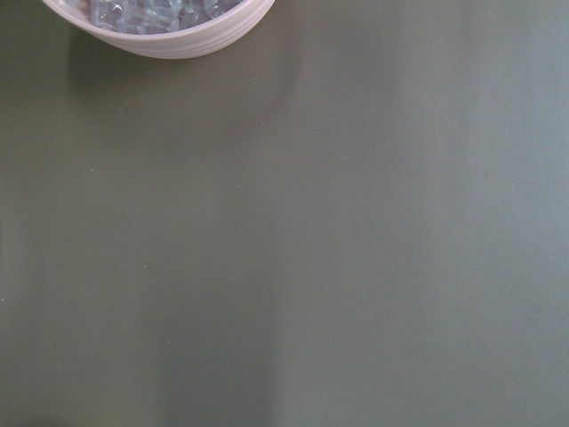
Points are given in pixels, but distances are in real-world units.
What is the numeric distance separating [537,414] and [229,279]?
26.1 centimetres

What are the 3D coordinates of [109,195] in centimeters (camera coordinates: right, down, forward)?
(-14.9, -1.4, 34.9)

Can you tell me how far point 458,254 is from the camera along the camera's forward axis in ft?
1.079

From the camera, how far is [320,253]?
33.5cm

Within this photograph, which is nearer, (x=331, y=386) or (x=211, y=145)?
(x=331, y=386)

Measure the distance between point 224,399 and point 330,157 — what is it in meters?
0.214

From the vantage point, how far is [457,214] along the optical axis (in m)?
0.332

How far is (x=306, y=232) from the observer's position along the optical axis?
1.107ft

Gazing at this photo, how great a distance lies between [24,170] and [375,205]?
0.991ft

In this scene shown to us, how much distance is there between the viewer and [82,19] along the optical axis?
301 mm

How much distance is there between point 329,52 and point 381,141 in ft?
0.293

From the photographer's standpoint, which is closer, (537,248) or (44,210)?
(537,248)

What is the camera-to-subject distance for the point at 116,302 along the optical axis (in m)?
0.341

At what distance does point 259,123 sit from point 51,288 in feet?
0.733

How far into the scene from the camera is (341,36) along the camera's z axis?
1.150 feet

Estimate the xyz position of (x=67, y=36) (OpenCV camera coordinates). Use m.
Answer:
(-0.194, -0.156, 0.365)

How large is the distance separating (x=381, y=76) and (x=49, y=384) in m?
0.376

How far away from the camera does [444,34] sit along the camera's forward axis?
346 millimetres

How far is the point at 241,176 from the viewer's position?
344 mm

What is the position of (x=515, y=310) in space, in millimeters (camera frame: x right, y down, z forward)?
(180, 78, 323)

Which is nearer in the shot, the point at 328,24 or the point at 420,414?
the point at 420,414
